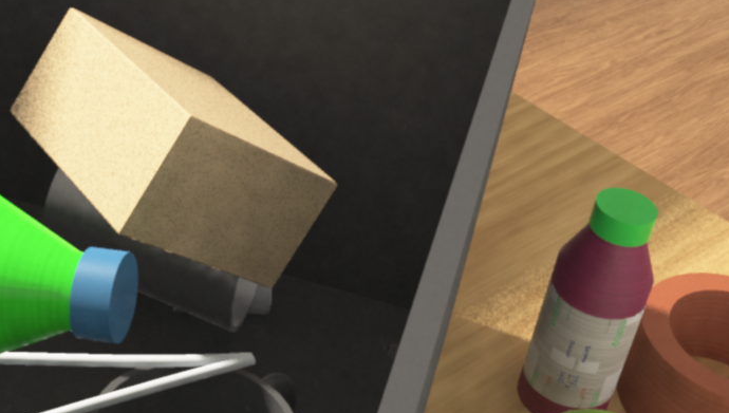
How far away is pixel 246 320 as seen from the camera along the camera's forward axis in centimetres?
71.5

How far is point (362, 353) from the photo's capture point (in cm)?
70.9

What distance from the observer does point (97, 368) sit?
0.667 m

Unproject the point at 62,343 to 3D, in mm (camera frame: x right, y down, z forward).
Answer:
(-152, 69, 677)

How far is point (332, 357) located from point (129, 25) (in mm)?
200

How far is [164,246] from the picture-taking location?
53.3cm

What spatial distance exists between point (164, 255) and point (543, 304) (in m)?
0.191

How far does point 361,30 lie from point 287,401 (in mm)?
193

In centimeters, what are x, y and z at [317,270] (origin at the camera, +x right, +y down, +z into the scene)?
(-2.6, 3.6, 74.6)

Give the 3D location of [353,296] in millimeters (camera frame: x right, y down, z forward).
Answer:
(-6, 50, 747)

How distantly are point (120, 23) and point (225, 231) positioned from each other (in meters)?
0.187

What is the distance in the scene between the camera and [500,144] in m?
0.910

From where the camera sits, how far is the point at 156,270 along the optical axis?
0.641 metres

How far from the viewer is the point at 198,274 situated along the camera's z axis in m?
0.635

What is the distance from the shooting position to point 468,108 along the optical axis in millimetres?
670

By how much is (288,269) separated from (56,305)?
326mm

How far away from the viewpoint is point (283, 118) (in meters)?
0.697
